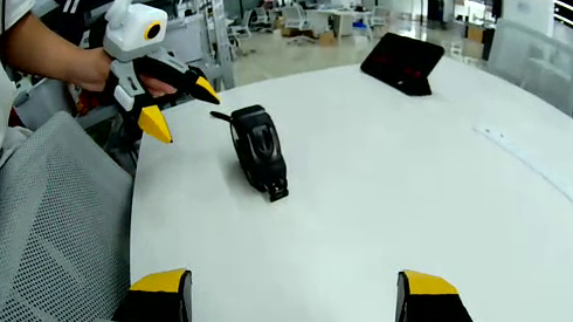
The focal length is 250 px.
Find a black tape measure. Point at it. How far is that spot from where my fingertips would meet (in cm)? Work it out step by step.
Where the fingertips would meet: at (302, 262), depth ~ 12.5 cm
Black tape measure: at (253, 128), depth ~ 27.5 cm
Forward = object depth - fingertip depth = 27.5 - 12.5 = 15.0 cm
Right of the fingertips ~ -5.1 cm
Down from the fingertips ~ -8.6 cm
Straight-line distance = sqrt(forward**2 + right**2 + down**2) = sqrt(15.0**2 + (-5.1)**2 + (-8.6)**2) = 18.0 cm
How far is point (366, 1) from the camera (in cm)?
501.9
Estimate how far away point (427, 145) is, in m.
0.33
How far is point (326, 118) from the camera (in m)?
0.43
